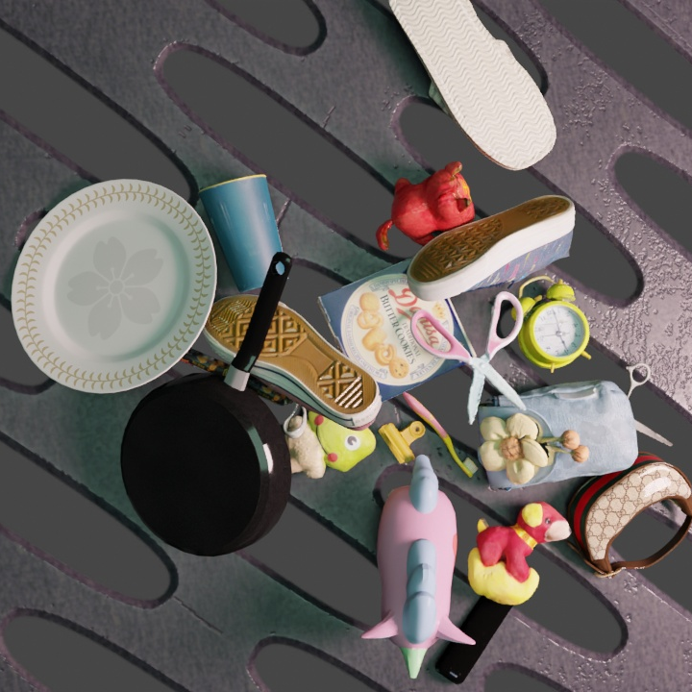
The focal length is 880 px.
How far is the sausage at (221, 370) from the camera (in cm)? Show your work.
Edges: (186, 354), (292, 402)
Real span across the line of sight ≈ 13.5 cm
Span in the image = √((292 − 186)² + (402 − 354)²) = 116 px
Depth = focal length × real span / span in the image = 880 × 13.5 / 116 = 102.4 cm
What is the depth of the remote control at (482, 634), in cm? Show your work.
Edges: (495, 602), (445, 677)
Real span across the line of sight ≈ 11.1 cm
Span in the image = √((495 − 445)² + (677 − 602)²) = 90 px
Depth = focal length × real span / span in the image = 880 × 11.1 / 90 = 108.5 cm
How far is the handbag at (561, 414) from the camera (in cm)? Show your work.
Edges: (478, 427), (630, 401)
Real span across the line of sight ≈ 18.2 cm
Span in the image = √((630 − 478)² + (427 − 401)²) = 154 px
Depth = focal length × real span / span in the image = 880 × 18.2 / 154 = 104.0 cm
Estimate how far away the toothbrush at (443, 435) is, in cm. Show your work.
Edges: (404, 392), (474, 474)
Real span across the line of sight ≈ 13.1 cm
Span in the image = √((474 − 404)² + (474 − 392)²) = 108 px
Depth = focal length × real span / span in the image = 880 × 13.1 / 108 = 106.7 cm
